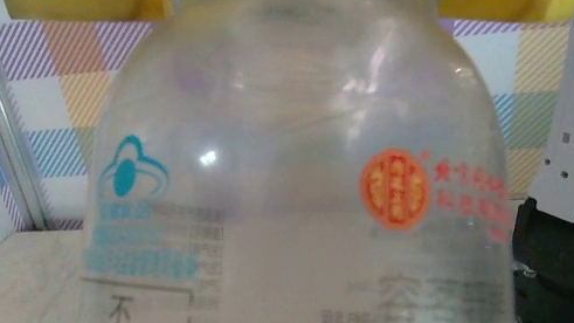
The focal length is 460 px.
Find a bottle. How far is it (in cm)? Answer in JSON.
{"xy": [296, 306], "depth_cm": 4.8}
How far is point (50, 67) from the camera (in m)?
0.74
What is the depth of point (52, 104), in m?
0.77
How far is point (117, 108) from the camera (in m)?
0.06
